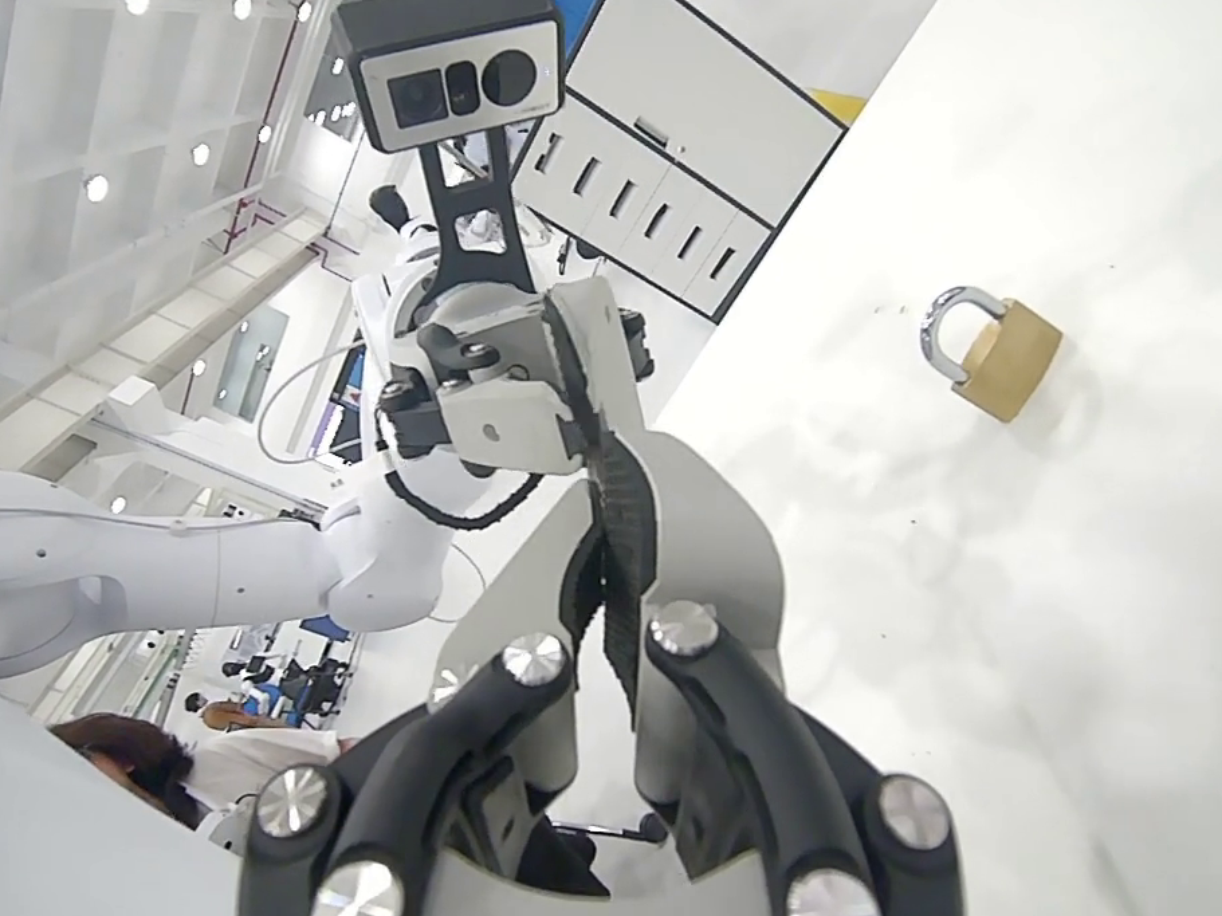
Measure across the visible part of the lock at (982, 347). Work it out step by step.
True size ≈ 4.4 cm
Endpoints: (954, 391), (1015, 299)
Size in pixels = sqrt((1015 - 954)^2 + (391 - 299)^2) = 110 px
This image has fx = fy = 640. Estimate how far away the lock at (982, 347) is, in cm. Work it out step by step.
Depth = focal length * true size / size in pixels = 640 * 4.4 / 110 = 25.6 cm
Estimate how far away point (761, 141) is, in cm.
191.8
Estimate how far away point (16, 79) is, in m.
3.378
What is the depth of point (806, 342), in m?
0.455
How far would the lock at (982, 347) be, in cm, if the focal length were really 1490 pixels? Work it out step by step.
Depth = focal length * true size / size in pixels = 1490 * 4.4 / 110 = 59.6 cm
